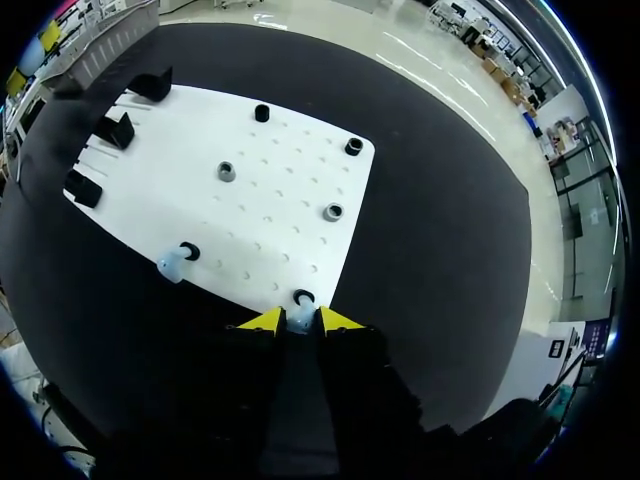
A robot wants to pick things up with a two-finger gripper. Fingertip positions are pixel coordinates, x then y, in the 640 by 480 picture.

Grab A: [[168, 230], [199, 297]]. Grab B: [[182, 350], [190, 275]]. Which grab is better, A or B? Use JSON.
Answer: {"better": "A", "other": "finger_hits_object"}

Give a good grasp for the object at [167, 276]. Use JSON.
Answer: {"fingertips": [[162, 251], [208, 269]]}

